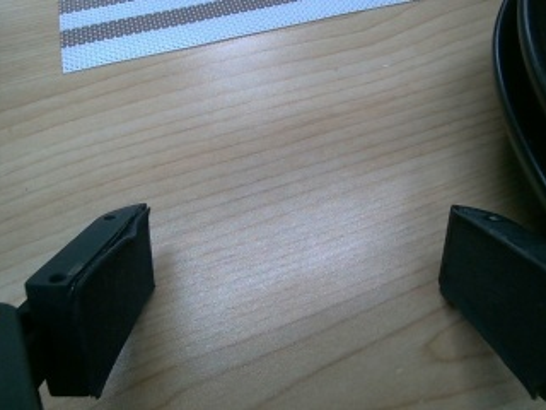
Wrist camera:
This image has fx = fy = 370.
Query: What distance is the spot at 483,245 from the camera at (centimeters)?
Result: 7.6 centimeters.
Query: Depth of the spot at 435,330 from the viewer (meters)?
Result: Looks like 0.097 meters.
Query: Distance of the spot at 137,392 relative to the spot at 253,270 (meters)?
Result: Around 0.041 meters.
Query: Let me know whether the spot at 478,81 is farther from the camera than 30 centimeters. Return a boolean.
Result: False
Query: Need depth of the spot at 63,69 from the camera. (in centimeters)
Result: About 13.8 centimeters.
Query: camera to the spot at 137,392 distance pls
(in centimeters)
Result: Its depth is about 8.8 centimeters.
